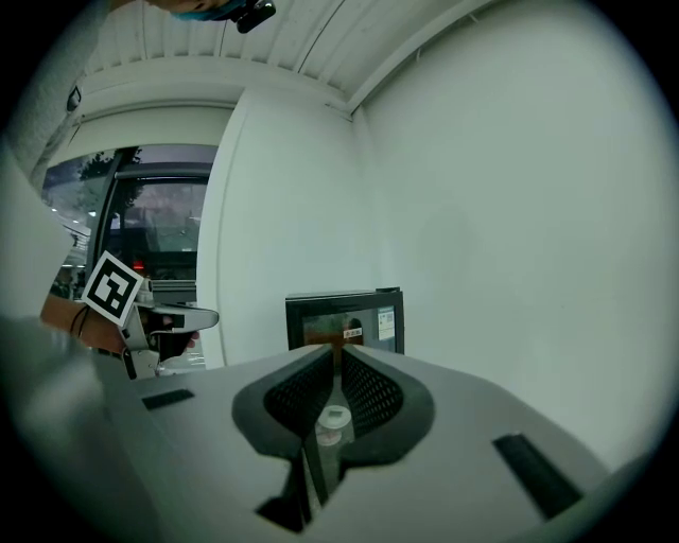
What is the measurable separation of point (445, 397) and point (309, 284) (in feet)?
2.817

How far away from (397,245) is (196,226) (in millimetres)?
1299

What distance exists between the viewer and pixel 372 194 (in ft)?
3.559

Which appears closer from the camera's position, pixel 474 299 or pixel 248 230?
pixel 474 299

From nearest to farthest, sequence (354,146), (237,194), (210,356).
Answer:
1. (210,356)
2. (237,194)
3. (354,146)

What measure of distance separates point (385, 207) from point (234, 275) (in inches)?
39.03

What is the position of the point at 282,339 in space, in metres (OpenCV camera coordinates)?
(-0.303, 0.378, 0.765)

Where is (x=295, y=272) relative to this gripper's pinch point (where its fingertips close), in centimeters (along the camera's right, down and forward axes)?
(-23.9, -2.7, 73.9)

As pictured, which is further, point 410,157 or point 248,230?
point 410,157

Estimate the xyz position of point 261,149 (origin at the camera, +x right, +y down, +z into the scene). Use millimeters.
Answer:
(-497, -739, 807)

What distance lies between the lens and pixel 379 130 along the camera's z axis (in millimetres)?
1046

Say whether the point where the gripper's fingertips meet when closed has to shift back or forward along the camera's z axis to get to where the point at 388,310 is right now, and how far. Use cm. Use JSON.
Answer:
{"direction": "forward", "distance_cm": 39.5}

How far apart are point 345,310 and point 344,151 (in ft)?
4.127

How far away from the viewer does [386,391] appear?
63 millimetres

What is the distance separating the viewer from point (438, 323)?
737 millimetres

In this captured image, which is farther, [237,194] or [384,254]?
[384,254]

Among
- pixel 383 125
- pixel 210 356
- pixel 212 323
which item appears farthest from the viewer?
pixel 383 125

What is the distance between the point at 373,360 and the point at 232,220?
897 millimetres

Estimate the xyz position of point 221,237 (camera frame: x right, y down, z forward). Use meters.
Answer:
(-0.590, -0.149, 0.676)

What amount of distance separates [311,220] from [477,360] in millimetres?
1144

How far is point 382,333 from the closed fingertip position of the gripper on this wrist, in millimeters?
433

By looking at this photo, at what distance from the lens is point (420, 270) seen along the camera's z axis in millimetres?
841

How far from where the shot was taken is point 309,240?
90.6 cm

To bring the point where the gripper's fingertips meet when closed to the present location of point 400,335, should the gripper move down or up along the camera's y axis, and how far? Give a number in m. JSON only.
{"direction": "down", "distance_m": 0.182}

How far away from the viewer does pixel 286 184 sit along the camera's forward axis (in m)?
0.872

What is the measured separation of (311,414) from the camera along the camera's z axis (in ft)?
0.252

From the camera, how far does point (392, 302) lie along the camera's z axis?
509 millimetres
